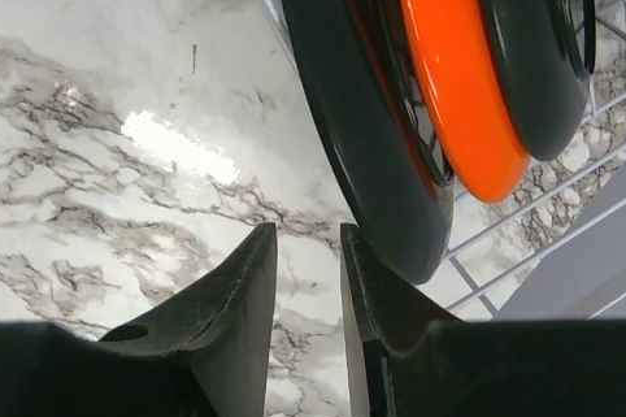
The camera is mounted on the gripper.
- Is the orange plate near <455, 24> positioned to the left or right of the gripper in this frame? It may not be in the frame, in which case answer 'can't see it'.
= right
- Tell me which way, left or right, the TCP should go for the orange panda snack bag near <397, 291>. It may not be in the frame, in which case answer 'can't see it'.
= can't see it
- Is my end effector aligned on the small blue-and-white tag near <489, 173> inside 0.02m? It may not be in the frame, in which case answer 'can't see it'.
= can't see it
